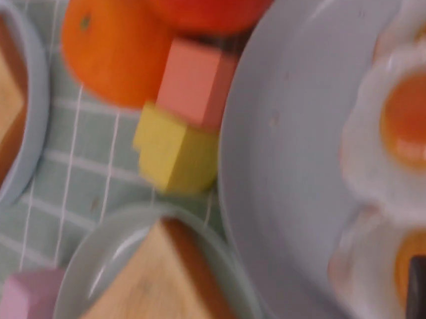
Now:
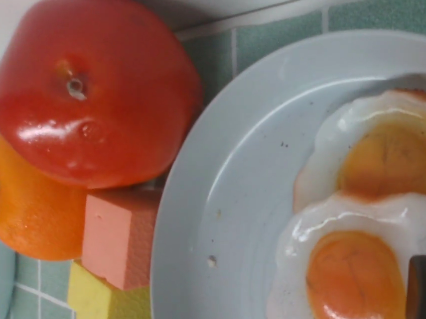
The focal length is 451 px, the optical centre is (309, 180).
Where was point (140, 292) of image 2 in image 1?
[204, 139]
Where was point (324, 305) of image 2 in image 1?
[402, 121]
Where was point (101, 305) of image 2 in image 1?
[172, 141]
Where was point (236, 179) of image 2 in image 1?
[313, 44]
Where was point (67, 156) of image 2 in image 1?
out of view
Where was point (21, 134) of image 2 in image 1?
out of view
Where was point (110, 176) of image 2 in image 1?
[215, 14]
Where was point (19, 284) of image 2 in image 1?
[46, 152]
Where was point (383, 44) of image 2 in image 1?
out of view
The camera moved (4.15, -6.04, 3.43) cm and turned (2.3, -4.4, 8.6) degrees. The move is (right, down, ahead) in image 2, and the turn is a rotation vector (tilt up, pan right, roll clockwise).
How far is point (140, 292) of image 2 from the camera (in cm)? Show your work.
In image 1: (204, 139)
Lens distortion: small
With the camera's turn undone = (204, 139) rotated by (-2.3, 4.4, -8.6) degrees = (237, 171)
Shift in y = 171 - 292 = -121 px
Pixels from centre = 171 - 180 = -9 px
Depth = (focal length * move down - pixels from centre * move ahead) / shift = (451 * (-6.04) - (-9) * 3.43) / (-121) = (-2724.04 - (-30.87)) / (-121) = -2693.17 / (-121) = 22.3 cm
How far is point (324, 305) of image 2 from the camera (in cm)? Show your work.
In image 1: (402, 121)
Lens distortion: small
With the camera's turn undone = (402, 121) rotated by (-2.3, 4.4, -8.6) degrees = (429, 122)
Shift in y = 122 - 305 = -183 px
Pixels from centre = 122 - 180 = -58 px
Depth = (focal length * move down - pixels from centre * move ahead) / shift = (451 * (-6.04) - (-58) * 3.43) / (-183) = (-2724.04 - (-198.94)) / (-183) = -2525.1 / (-183) = 13.8 cm
